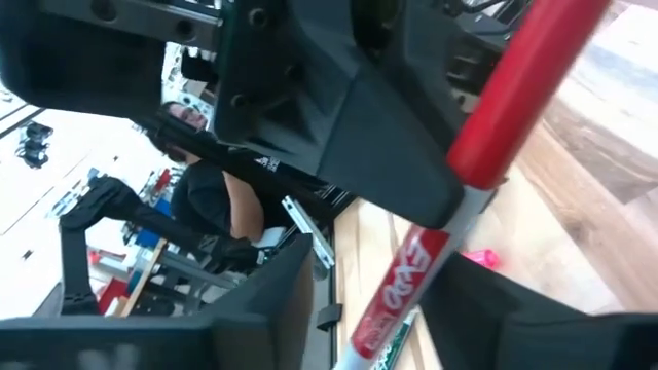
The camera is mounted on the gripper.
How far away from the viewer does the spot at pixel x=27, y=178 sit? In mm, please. 3950 mm.
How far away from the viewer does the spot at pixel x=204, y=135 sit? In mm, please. 547 mm.
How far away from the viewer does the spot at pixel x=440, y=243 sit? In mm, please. 74 mm.
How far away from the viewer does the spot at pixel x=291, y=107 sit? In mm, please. 103 mm.
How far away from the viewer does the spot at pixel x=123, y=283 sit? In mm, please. 2820 mm.
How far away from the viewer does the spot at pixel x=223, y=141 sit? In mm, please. 110 mm.
